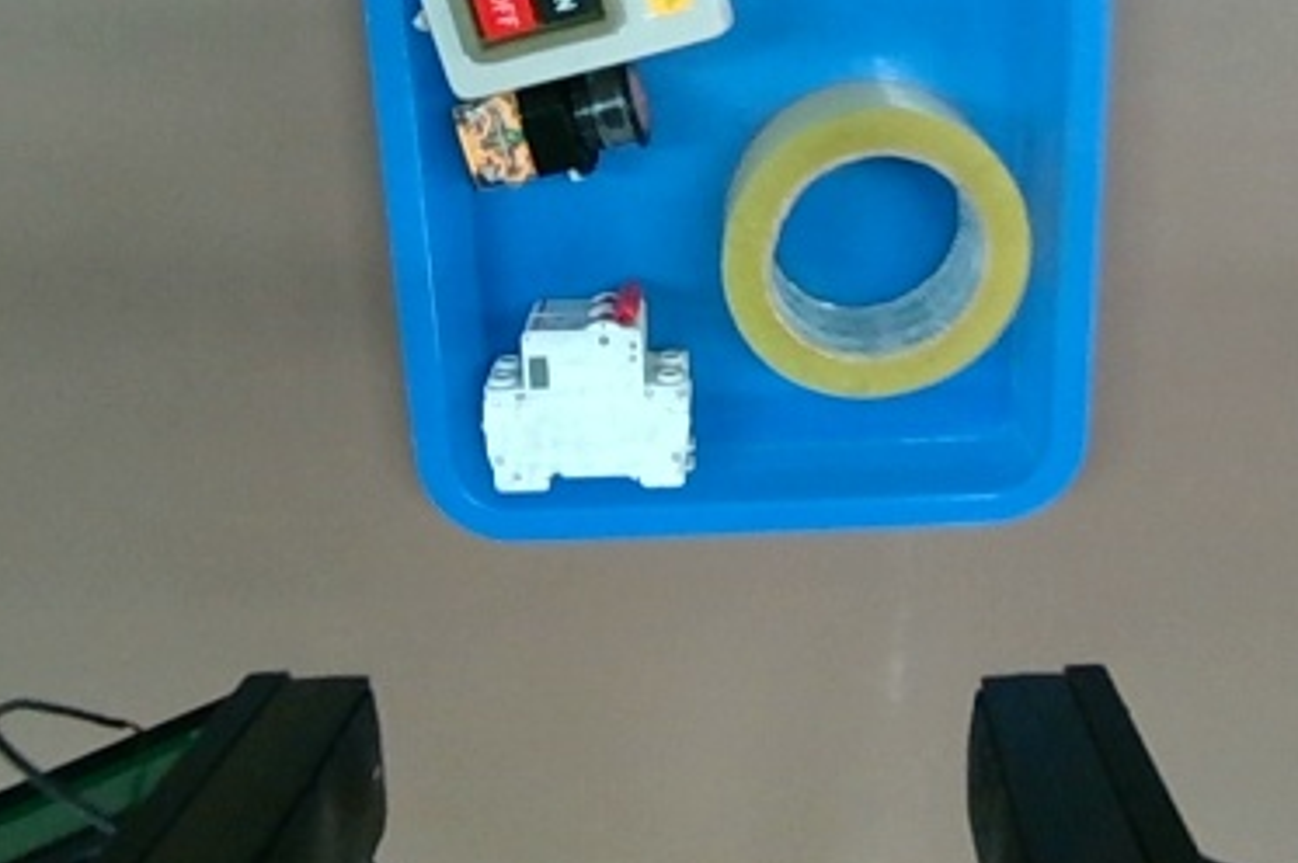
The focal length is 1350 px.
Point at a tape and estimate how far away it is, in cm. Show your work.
Position in the image: (770, 259)
Edge pixels: (722, 240), (1031, 240)
Apparent size = 1031 − 722 = 309 px
Physical size ≈ 11.2 cm
Depth = focal length × physical size ÷ apparent size = 1350 × 11.2 ÷ 309 = 48.9 cm
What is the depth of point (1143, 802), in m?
0.133
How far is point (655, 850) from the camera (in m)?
0.625
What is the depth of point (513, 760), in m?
0.606
